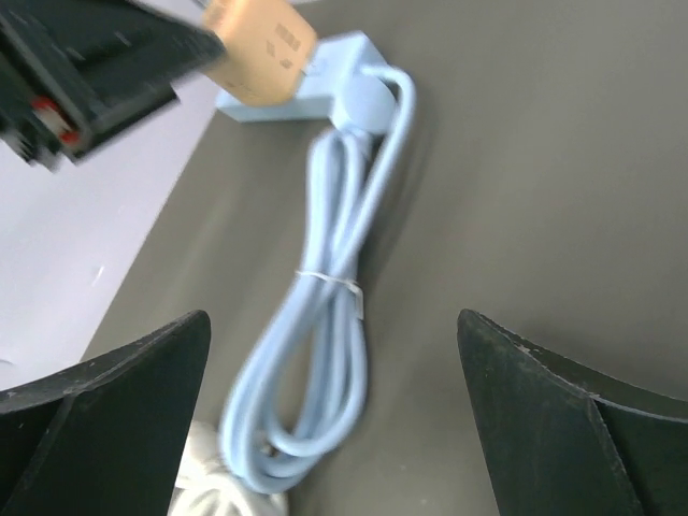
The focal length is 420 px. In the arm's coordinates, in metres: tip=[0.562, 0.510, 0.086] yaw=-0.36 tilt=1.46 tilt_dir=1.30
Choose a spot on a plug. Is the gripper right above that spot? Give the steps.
Plug: at (259, 44)
Where the gripper would land: (407, 355)
Gap right in the image ≈ -0.042 m
Gap up in the image ≈ 0.186 m
Image right, in the arm's axes = (cos(yaw), sin(yaw)) = (cos(-0.36), sin(-0.36)) = (0.936, -0.352)
Image up, in the arm's axes = (-sin(yaw), cos(yaw)) = (0.352, 0.936)
Move = gap right · image right + gap up · image up = -0.042 · (0.936, -0.352) + 0.186 · (0.352, 0.936) = (0.026, 0.189) m
Goal = tip + move = (0.562, 0.510) + (0.026, 0.189) = (0.588, 0.699) m
Length of the move = √(0.026² + 0.189²) = 0.191 m
Lined up (within 0.02 m)? 0.191 ≥ 0.02, so no
